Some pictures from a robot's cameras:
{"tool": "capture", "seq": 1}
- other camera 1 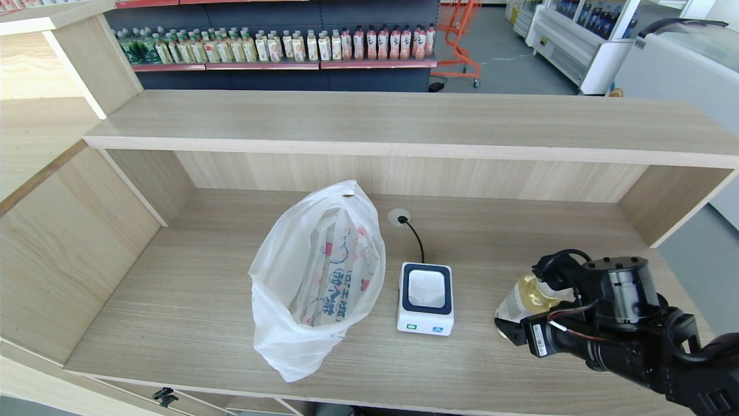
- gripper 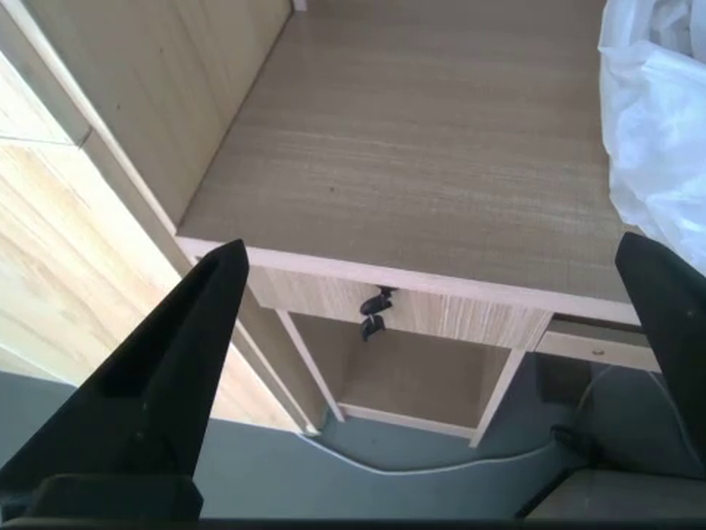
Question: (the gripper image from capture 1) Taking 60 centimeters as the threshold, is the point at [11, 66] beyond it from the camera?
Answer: No

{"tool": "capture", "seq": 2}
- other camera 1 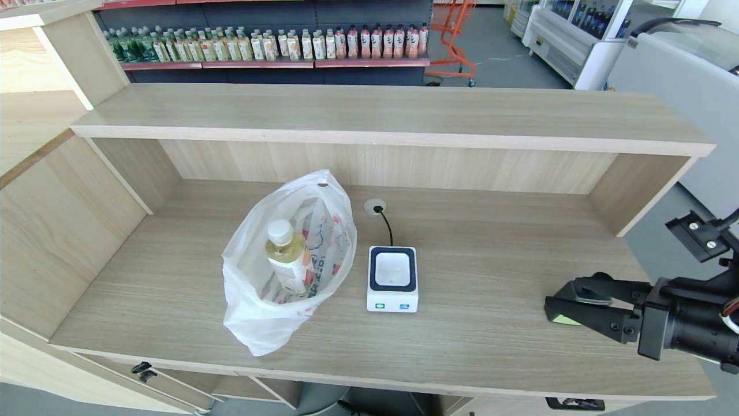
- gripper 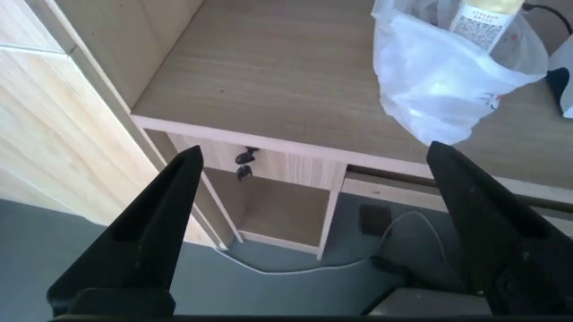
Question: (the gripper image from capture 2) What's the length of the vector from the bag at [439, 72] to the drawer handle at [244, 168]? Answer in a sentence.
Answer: The vector from the bag at [439, 72] to the drawer handle at [244, 168] has a length of 29.6 centimeters.

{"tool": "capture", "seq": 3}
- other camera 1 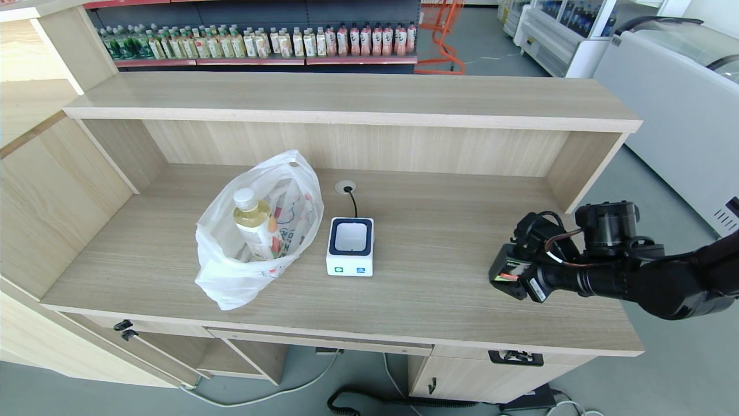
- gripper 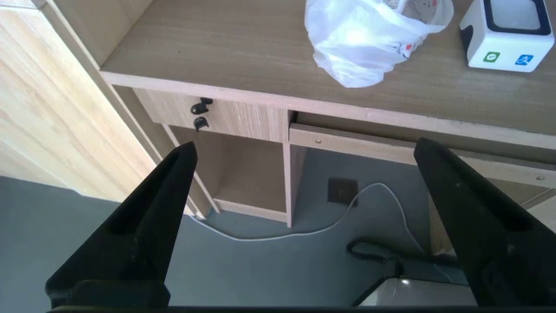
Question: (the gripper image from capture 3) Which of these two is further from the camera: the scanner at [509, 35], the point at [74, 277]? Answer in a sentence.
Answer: Out of the scanner at [509, 35] and the point at [74, 277], the one further from the camera is the scanner at [509, 35].

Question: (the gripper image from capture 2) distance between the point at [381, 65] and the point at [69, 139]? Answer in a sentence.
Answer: distance from the point at [381, 65] to the point at [69, 139] is roughly 52.6 centimeters

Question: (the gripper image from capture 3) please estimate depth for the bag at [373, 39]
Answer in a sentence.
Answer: From the lens, the bag at [373, 39] is about 39.4 centimeters away.

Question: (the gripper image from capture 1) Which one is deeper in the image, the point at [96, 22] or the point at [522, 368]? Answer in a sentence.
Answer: For the point at [522, 368] versus the point at [96, 22], the deeper object is the point at [522, 368].

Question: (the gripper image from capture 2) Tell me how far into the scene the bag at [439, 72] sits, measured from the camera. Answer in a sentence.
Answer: The bag at [439, 72] has a depth from the camera of 32.8 centimeters.

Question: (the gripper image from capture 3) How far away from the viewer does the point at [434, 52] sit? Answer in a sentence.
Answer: From the lens, the point at [434, 52] is about 48.5 centimeters away.

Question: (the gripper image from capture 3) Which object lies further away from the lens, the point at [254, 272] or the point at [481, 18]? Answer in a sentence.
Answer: Between the point at [254, 272] and the point at [481, 18], the one lying at greater depth is the point at [254, 272].

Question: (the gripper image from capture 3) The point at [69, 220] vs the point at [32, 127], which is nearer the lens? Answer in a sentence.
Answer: Comparing the point at [69, 220] and the point at [32, 127], the smaller distance from the camera belongs to the point at [32, 127].

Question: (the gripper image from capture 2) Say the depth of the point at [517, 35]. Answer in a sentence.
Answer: Seen from the camera, the point at [517, 35] lies at a depth of 44.9 centimeters.

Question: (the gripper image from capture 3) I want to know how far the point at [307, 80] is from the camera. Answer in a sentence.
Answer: The point at [307, 80] has a depth from the camera of 45.5 centimeters.

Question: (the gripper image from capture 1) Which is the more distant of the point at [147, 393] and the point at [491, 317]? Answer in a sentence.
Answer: As for the point at [147, 393] and the point at [491, 317], the farther away is the point at [491, 317].

